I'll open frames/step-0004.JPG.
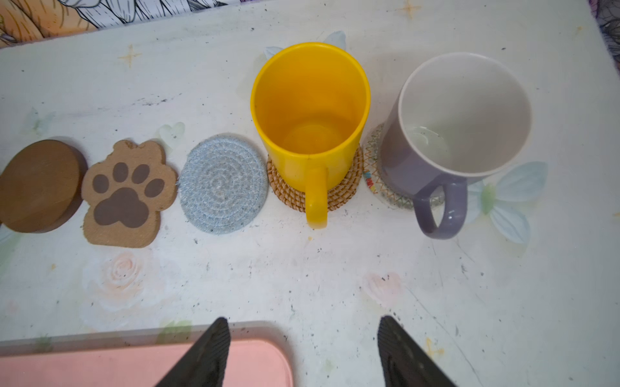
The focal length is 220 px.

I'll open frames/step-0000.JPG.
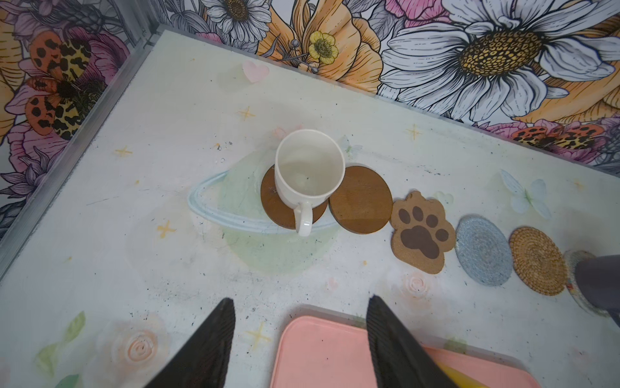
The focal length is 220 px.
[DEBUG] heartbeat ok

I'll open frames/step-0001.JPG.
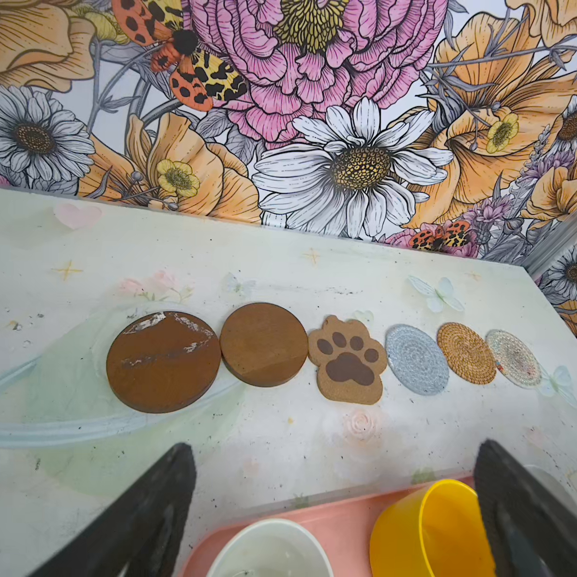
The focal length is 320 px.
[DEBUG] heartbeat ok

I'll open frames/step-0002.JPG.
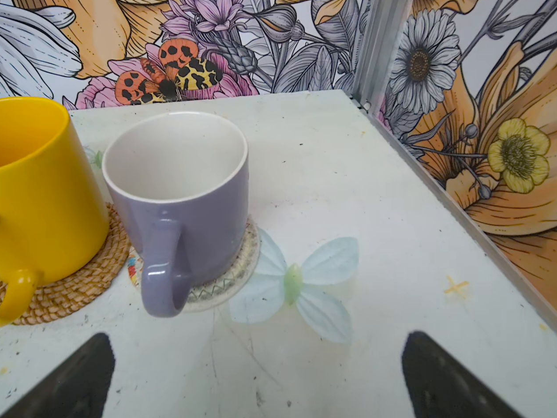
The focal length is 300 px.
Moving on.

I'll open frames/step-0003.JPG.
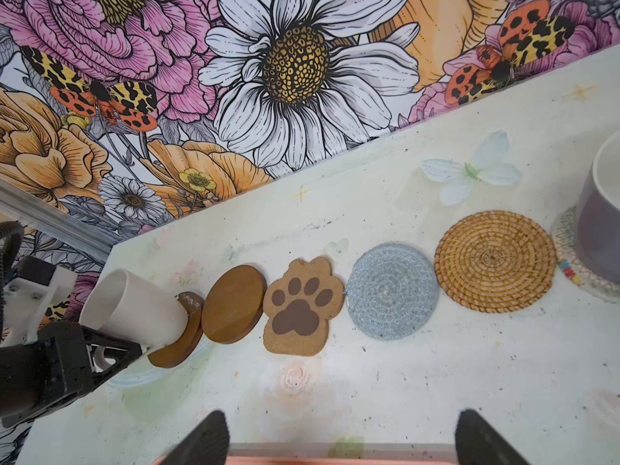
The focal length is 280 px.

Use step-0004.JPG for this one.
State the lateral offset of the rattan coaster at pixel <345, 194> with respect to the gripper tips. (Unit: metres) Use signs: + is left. -0.048
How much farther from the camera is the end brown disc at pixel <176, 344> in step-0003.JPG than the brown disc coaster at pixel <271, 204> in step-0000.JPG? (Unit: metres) 0.080
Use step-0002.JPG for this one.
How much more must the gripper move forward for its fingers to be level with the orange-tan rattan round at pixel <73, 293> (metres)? 0.092
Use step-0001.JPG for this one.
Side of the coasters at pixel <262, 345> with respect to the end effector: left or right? left
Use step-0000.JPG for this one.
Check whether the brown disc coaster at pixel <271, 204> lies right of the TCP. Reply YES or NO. NO
